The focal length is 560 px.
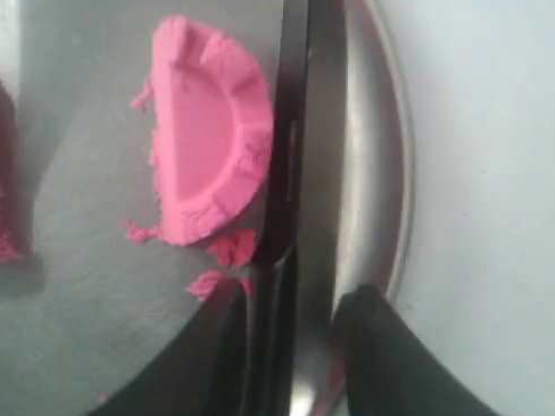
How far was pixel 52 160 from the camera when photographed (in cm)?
18.5

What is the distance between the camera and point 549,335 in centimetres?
20.2

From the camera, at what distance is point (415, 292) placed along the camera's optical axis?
0.20m

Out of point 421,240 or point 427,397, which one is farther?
point 421,240

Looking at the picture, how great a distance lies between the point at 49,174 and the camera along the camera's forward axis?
18.5 centimetres

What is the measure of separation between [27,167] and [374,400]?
14.6 cm

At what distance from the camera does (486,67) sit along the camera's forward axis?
0.682ft

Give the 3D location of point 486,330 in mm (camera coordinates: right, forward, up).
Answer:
(75, 200, -44)

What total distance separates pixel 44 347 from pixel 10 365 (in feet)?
0.04

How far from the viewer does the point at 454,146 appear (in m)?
0.20

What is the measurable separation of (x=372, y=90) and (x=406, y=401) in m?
0.14

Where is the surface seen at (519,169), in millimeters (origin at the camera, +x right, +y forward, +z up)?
(90, 206, 14)

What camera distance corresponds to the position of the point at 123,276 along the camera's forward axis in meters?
0.18

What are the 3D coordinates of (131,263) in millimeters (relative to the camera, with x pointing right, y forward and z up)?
(-47, 185, -18)

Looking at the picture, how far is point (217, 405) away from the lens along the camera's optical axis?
0.258 ft

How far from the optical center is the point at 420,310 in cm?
19.8

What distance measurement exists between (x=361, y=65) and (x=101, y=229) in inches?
4.09

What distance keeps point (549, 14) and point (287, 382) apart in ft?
0.61

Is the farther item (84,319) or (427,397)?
(84,319)

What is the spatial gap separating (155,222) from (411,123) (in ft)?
0.32
